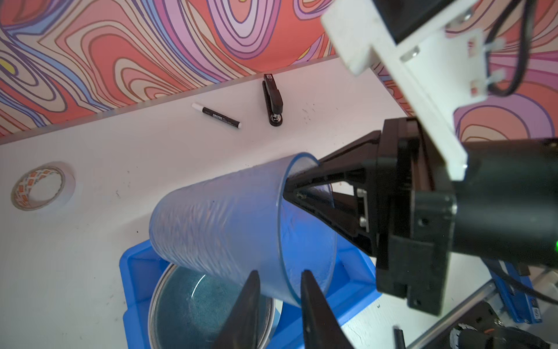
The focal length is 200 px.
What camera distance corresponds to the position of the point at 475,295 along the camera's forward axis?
16.76 inches

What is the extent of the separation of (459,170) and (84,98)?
705mm

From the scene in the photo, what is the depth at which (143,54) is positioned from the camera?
0.459 meters

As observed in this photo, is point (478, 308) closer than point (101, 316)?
No

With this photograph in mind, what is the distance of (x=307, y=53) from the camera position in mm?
662

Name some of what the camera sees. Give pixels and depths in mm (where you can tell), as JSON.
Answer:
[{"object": "bluish tumbler", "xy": [217, 217], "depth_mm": 131}, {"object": "black marker", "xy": [217, 116], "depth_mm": 519}, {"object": "tape roll", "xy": [39, 187]}, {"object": "black stapler", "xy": [273, 99], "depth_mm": 498}]

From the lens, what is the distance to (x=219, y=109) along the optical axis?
1.782 feet

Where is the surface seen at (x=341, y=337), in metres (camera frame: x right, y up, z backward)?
(0.018, -0.046, -0.058)

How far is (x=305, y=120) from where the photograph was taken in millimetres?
560

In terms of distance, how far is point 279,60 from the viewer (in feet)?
2.086

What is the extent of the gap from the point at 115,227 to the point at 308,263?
43.5cm

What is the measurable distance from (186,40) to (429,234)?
1.928 feet

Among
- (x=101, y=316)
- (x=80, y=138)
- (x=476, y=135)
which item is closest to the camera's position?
(x=101, y=316)

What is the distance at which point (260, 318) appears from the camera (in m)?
0.252

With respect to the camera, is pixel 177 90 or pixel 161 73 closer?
pixel 161 73

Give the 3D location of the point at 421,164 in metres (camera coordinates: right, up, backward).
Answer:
(0.070, 0.003, -0.097)

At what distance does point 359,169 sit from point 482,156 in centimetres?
5.4

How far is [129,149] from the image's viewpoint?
0.471 meters
